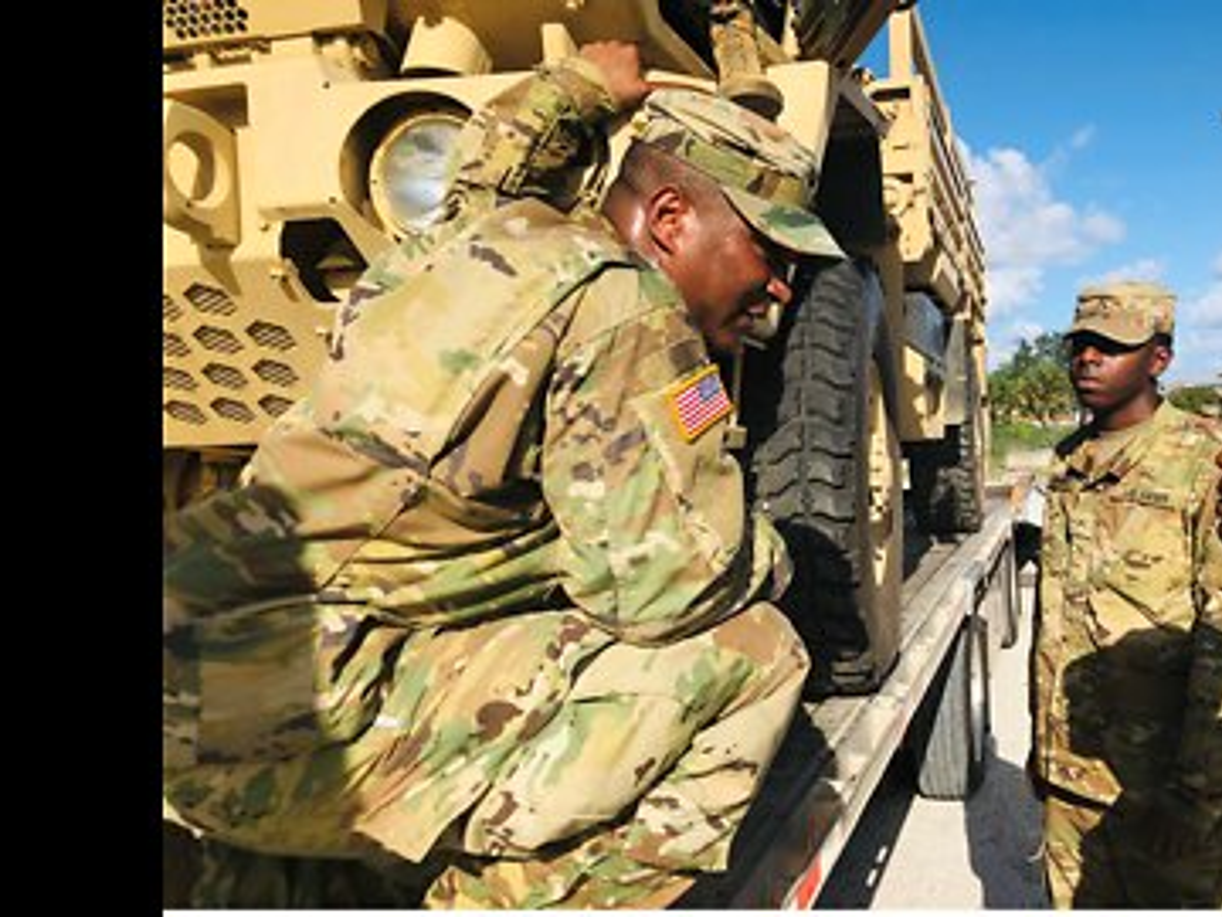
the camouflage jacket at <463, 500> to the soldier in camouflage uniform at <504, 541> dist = 0.1 meters.
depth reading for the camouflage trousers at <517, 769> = 1.3 meters.
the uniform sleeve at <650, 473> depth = 1.3 meters.
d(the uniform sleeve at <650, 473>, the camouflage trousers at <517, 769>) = 0.3 meters.
